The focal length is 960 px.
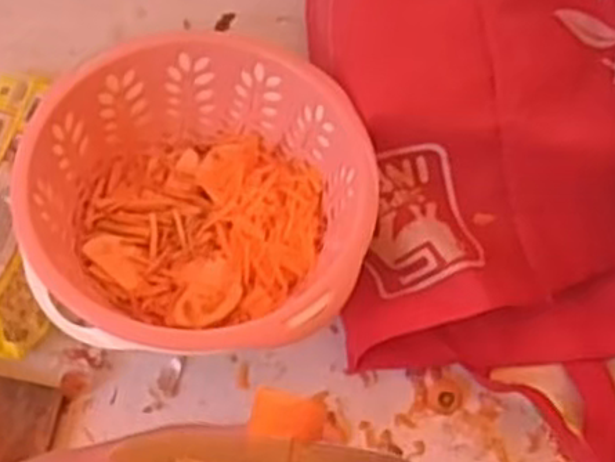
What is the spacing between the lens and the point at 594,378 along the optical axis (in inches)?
27.98

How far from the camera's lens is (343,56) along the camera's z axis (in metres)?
0.714

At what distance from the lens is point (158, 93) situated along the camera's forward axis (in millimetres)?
723

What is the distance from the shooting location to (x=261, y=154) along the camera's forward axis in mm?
742

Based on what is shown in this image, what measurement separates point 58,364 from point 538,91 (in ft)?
1.274

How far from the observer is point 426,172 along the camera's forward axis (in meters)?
0.701

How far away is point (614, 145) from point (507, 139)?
84 mm

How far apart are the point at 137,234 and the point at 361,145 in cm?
17.6

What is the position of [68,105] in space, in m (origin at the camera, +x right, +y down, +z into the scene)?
(-0.173, -0.091, 0.680)

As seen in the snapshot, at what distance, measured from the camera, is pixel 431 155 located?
697mm

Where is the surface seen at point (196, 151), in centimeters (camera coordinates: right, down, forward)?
(-8.8, -6.2, 74.6)

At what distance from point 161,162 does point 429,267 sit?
0.223 m

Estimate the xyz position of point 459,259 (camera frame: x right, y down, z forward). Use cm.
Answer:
(10.2, 2.0, 66.7)

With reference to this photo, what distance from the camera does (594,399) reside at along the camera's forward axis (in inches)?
27.71

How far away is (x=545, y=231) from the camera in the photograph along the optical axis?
70.8cm

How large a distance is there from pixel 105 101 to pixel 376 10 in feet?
0.682

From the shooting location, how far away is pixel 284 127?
2.405 ft

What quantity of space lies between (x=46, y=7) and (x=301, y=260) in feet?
1.135
